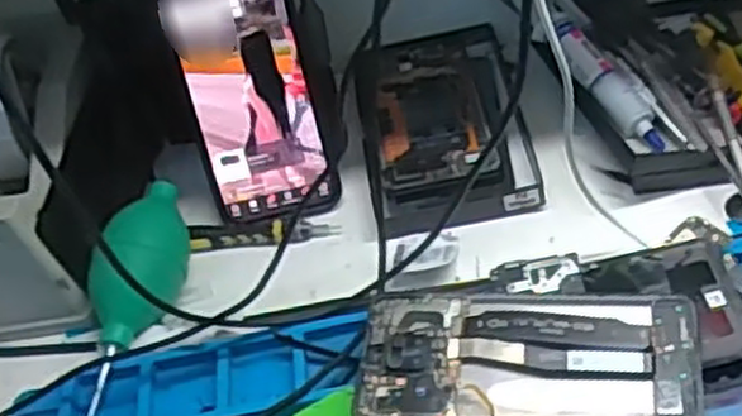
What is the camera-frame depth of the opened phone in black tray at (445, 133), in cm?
60.9
